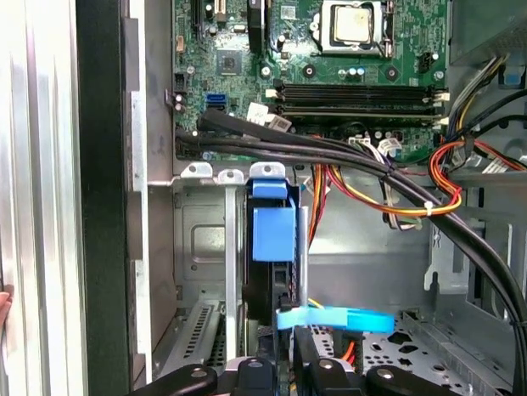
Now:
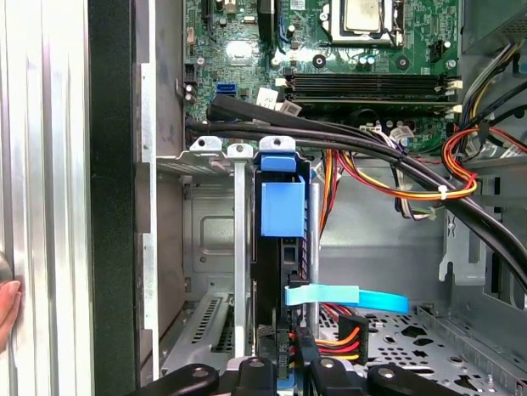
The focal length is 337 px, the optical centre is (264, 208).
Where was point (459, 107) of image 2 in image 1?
[446, 119]
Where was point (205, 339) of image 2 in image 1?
[198, 352]
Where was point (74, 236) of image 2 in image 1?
[64, 245]
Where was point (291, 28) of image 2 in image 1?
[281, 38]
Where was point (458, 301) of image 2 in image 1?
[442, 307]
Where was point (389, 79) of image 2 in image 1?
[378, 90]
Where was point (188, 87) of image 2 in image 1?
[178, 97]
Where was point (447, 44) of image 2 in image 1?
[435, 56]
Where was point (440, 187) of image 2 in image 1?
[426, 203]
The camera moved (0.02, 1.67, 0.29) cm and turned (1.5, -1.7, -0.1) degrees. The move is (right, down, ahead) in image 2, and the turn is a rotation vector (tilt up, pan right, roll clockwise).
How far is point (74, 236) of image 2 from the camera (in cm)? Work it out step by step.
Same point in image 1: (64, 245)
Lens distortion: small
Without the rotation = (64, 245) rotated by (-1.5, 1.7, 0.1) degrees = (77, 253)
Disparity in y = 253 − 236 = 17 px
Pixels from centre = 253 − 208 = 45 px
Depth = (focal length × move down − pixels from centre × move ahead) ÷ disparity = (337 × 1.67 − 45 × 0.29) ÷ 17 = (562.79 − 13.05) ÷ 17 = 549.74 ÷ 17 = 32.3 cm
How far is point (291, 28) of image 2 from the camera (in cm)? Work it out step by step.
Same point in image 1: (281, 38)
Lens distortion: small
Without the rotation = (281, 38) rotated by (-1.5, 1.7, 0.1) degrees = (291, 49)
Disparity in y = 49 − 28 = 21 px
Pixels from centre = 49 − 208 = -159 px
Depth = (focal length × move down − pixels from centre × move ahead) ÷ disparity = (337 × 1.67 − (-159) × 0.29) ÷ 21 = (562.79 − (-46.11)) ÷ 21 = 608.9 ÷ 21 = 29.0 cm
